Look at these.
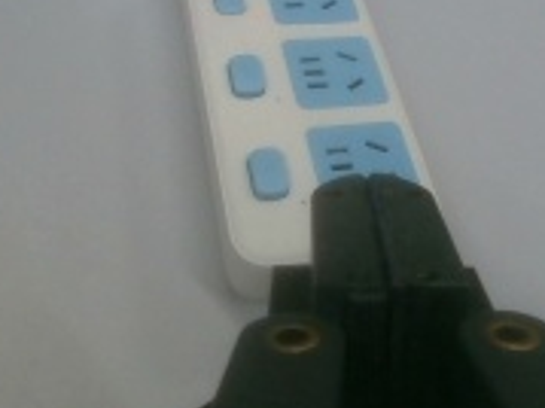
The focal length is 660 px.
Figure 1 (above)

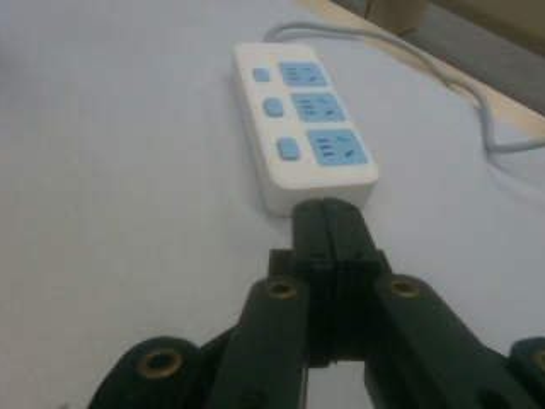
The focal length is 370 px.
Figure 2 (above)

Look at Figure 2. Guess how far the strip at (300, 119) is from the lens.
The depth is 0.252m.
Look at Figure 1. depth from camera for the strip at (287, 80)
Estimated at 0.238m.
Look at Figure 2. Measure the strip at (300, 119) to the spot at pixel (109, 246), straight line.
Approximately 0.142m.
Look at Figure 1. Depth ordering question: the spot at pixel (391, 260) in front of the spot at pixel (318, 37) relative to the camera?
yes
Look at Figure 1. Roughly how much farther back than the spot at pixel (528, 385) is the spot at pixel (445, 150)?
The spot at pixel (445, 150) is farther by 0.203m.
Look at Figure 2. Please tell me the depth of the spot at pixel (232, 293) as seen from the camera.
I'd estimate 0.199m.
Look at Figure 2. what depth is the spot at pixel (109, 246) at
I'd estimate 0.207m.
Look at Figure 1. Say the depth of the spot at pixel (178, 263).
It's 0.229m away.
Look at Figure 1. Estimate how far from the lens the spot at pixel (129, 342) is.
I'd say 0.213m.
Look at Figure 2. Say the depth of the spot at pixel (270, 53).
Around 0.305m.
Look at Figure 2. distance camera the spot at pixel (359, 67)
Close to 0.370m.
